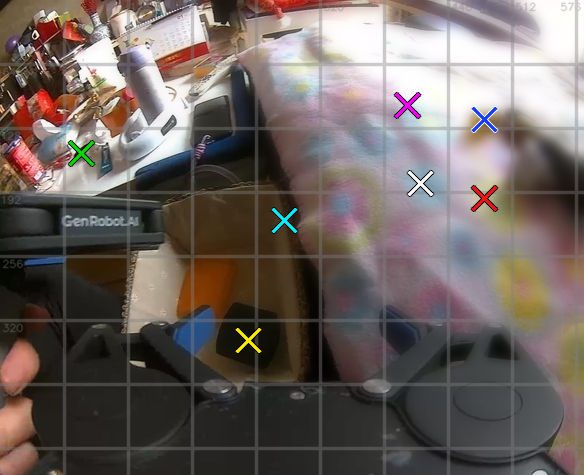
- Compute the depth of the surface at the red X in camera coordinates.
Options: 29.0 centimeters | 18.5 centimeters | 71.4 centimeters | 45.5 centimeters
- 18.5 centimeters
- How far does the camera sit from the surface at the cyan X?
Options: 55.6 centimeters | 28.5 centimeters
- 28.5 centimeters
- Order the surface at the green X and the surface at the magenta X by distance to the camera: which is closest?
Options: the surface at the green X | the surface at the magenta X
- the surface at the magenta X
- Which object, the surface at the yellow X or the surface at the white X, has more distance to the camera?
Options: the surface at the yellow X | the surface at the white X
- the surface at the yellow X
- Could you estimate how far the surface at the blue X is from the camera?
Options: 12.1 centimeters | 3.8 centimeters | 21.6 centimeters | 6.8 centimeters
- 21.6 centimeters
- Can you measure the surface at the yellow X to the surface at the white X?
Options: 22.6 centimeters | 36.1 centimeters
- 22.6 centimeters
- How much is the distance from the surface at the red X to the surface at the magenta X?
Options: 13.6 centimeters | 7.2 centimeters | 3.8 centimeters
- 13.6 centimeters
